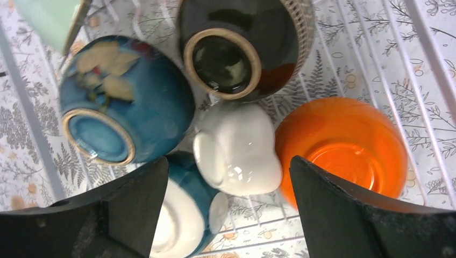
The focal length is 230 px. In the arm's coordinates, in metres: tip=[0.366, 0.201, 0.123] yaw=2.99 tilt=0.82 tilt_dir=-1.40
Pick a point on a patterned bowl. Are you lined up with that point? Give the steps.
Patterned bowl: at (127, 101)
Going straight down, the gripper lands at: (245, 149)
Offset right in the picture ≈ -0.081 m
Offset up in the picture ≈ 0.038 m
Picture right, in the arm's axes = (cos(yaw), sin(yaw)) = (cos(2.99), sin(2.99)) = (-0.989, 0.151)
Picture up, in the arm's axes = (-sin(yaw), cos(yaw)) = (-0.151, -0.989)
Move = offset right × picture right + offset up × picture up = -0.081 × (-0.989, 0.151) + 0.038 × (-0.151, -0.989) = (0.074, -0.050) m
Target = tip + move = (0.366, 0.201) + (0.074, -0.050) = (0.440, 0.151) m
Distance to move = √(0.074² + (-0.050)²) = 0.089 m
Lined up (within 0.02 m)? 0.089 ≥ 0.02, so no
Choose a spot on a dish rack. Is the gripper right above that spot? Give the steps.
Dish rack: at (369, 32)
Going straight down, the gripper lands at: (245, 149)
Offset right in the picture ≈ 0.100 m
Offset up in the picture ≈ 0.104 m
Picture right, in the arm's axes = (cos(yaw), sin(yaw)) = (cos(2.99), sin(2.99)) = (-0.989, 0.151)
Picture up, in the arm's axes = (-sin(yaw), cos(yaw)) = (-0.151, -0.989)
Move = offset right × picture right + offset up × picture up = 0.100 × (-0.989, 0.151) + 0.104 × (-0.151, -0.989) = (-0.115, -0.088) m
Target = tip + move = (0.366, 0.201) + (-0.115, -0.088) = (0.251, 0.113) m
Distance to move = √((-0.115)² + (-0.088)²) = 0.145 m
Lined up (within 0.02 m)? 0.145 ≥ 0.02, so no
